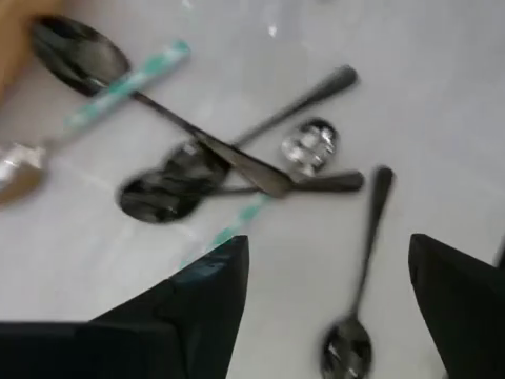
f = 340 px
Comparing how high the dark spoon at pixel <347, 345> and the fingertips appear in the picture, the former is lower.
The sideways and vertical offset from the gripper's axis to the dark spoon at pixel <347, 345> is 2.8cm right and 12.9cm down.
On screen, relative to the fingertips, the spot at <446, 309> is lower.
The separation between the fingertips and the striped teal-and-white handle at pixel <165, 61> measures 20.4cm.
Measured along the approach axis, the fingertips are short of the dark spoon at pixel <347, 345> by 9.4cm.
